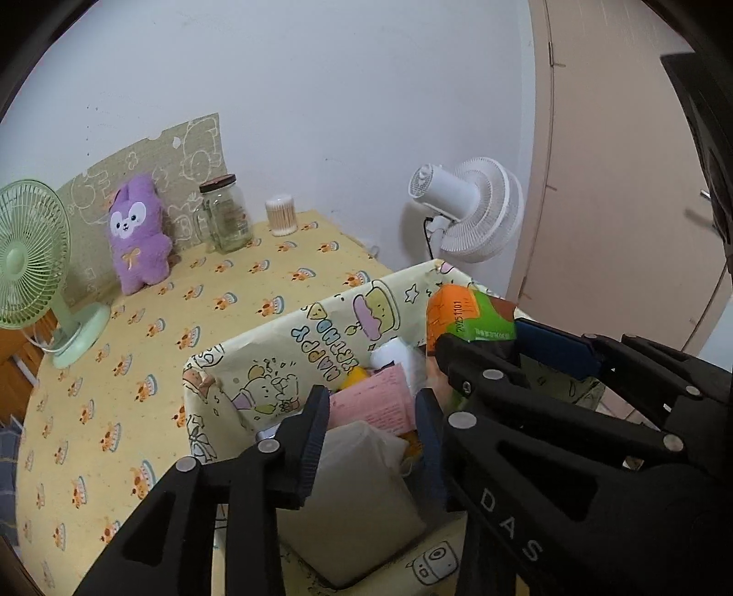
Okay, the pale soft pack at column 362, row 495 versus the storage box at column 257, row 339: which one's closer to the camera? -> Pretty sure it's the pale soft pack.
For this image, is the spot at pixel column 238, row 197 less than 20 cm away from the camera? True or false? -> False.
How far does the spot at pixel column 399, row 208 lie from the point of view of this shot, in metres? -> Maybe 0.752 m.
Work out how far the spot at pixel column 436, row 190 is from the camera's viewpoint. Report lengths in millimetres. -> It's roughly 561 mm from the lens.
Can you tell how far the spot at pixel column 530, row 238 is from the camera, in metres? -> It's roughly 1.008 m from the lens.
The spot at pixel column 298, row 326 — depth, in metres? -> 0.166 m, roughly.
